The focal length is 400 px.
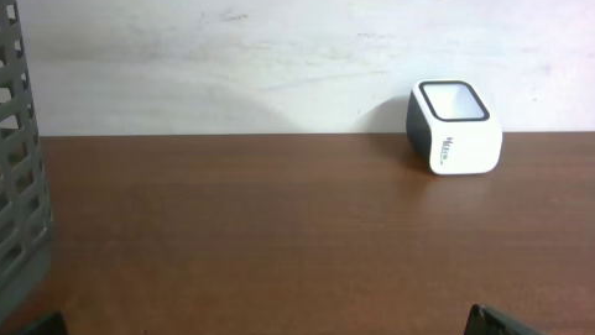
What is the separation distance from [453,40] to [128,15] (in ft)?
1.47

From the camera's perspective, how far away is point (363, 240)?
15.52 inches

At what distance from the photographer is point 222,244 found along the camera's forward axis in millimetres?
379

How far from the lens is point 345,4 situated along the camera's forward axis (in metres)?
0.55

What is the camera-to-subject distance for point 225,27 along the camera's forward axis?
554mm

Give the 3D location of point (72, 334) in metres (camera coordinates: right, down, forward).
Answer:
(-0.166, 0.123, 0.278)

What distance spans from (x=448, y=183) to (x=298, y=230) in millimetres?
208

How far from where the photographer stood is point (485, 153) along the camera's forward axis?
512mm

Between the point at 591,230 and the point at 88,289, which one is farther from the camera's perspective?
the point at 591,230

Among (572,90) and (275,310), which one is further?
(572,90)

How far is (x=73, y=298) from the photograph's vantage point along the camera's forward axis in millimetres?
308

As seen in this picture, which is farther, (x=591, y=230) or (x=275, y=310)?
(x=591, y=230)

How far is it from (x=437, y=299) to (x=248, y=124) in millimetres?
392

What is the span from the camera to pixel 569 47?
0.60 metres

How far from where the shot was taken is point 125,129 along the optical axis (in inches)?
24.05

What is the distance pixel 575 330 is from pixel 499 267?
0.07 metres

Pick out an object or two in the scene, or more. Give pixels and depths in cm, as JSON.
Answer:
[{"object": "scanner", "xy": [452, 127], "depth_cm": 49.6}]

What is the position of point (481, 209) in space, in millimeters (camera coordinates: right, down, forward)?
(200, 46, 449)
